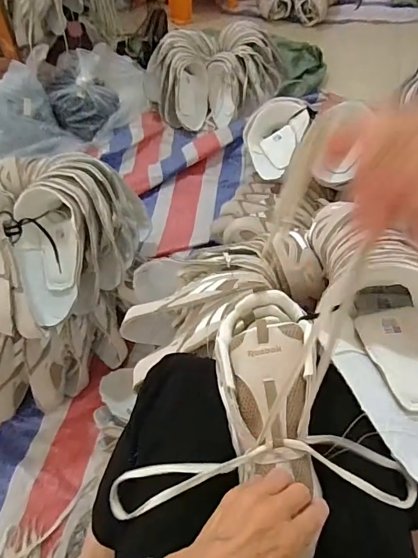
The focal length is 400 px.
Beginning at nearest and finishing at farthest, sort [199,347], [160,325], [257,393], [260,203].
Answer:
[257,393], [199,347], [160,325], [260,203]

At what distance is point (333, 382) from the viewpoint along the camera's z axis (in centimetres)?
44.8

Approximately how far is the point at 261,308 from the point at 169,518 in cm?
25.0

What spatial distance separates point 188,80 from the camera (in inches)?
50.08

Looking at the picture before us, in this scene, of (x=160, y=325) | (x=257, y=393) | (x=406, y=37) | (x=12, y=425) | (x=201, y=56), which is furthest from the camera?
(x=406, y=37)

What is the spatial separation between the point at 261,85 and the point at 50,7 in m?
0.71

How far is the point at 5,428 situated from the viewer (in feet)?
2.45

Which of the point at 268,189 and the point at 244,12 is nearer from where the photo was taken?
the point at 268,189

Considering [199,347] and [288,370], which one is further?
[199,347]

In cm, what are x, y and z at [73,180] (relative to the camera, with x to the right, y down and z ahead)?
(-24.5, -17.8, 74.8)

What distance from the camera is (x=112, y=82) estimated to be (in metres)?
1.53

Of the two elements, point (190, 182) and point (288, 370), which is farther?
point (190, 182)

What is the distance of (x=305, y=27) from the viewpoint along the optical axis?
68.15 inches

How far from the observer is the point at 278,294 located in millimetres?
466

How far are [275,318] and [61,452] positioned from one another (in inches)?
20.19

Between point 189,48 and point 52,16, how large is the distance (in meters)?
0.45

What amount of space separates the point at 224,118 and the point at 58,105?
50.6 cm

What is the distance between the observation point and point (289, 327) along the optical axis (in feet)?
1.38

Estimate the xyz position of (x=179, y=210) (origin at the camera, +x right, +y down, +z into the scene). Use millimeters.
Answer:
(-79, -184, 1100)

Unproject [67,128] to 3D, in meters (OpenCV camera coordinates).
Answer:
(-0.420, -0.448, 1.231)

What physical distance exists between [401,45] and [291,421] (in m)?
1.74

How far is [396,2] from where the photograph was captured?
1794 millimetres

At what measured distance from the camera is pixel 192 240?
1.05m
